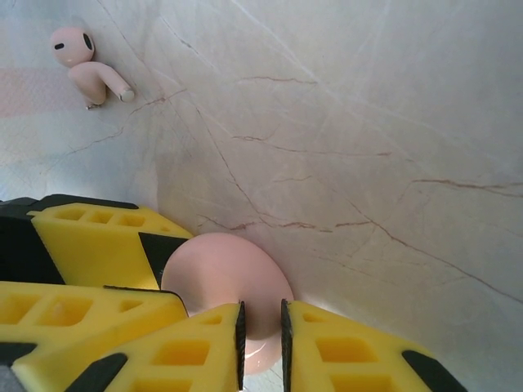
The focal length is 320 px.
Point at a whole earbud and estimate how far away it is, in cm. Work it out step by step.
Pixel: (82, 60)
Edge pixels: (53, 52), (91, 39)
Size in the image = sqrt((91 - 53)^2 + (52 - 39)^2) = 40 px
True size ≈ 1.5 cm
Distance from the camera = focal length * true size / size in the image = 320 * 1.5 / 40 = 12.0 cm
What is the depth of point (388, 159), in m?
0.071
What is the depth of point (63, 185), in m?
0.210
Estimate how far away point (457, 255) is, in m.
0.069
